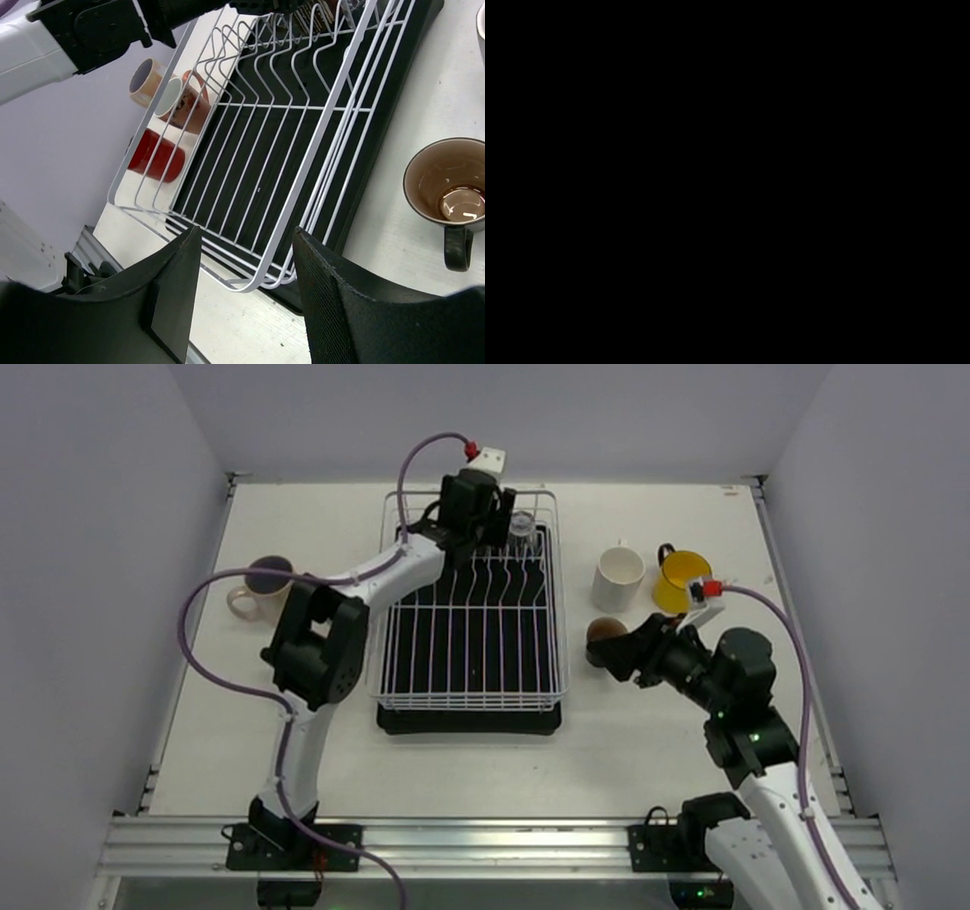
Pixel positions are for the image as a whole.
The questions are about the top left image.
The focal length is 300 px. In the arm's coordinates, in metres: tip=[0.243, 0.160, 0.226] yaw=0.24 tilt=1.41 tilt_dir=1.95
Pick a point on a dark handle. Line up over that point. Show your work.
Dark handle: pixel (457, 250)
Spot straight below the gripper: (369, 274)
Offset right in the image ≈ 0.073 m
Offset up in the image ≈ 0.004 m
Image right, in the arm's axes = (cos(yaw), sin(yaw)) = (cos(0.24), sin(0.24)) = (0.971, 0.238)
Image up, in the arm's axes = (-sin(yaw), cos(yaw)) = (-0.238, 0.971)
Move = offset right × image right + offset up × image up = 0.073 × (0.971, 0.238) + 0.004 × (-0.238, 0.971) = (0.070, 0.021) m
Target = tip + move = (0.243, 0.160) + (0.070, 0.021) = (0.313, 0.181) m
Distance to move = √(0.070² + 0.021²) = 0.073 m
Lined up already (within 0.02 m)? 0.073 ≥ 0.02, so no
